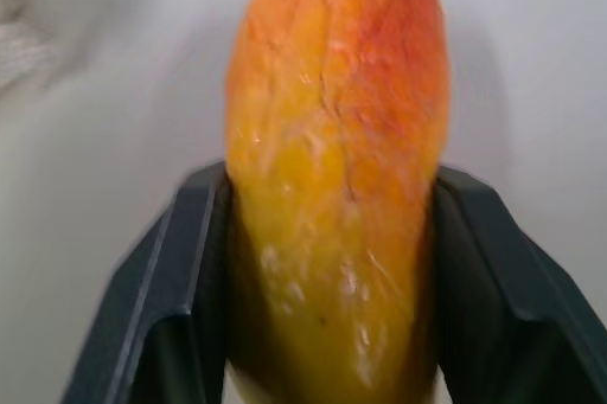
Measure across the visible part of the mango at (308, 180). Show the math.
Physical size ≈ 3.1 cm
Endpoints: (231, 180), (432, 180)
Size in the image = 432 - 231 = 201 px
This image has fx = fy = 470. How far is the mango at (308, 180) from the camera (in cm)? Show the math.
Depth = focal length * physical size / size in the image = 470 * 3.1 / 201 = 7.2 cm
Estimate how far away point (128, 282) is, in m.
0.06
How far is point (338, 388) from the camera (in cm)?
6.3
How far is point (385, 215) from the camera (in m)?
0.07
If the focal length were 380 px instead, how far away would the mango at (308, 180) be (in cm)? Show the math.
Depth = focal length * physical size / size in the image = 380 * 3.1 / 201 = 5.9 cm
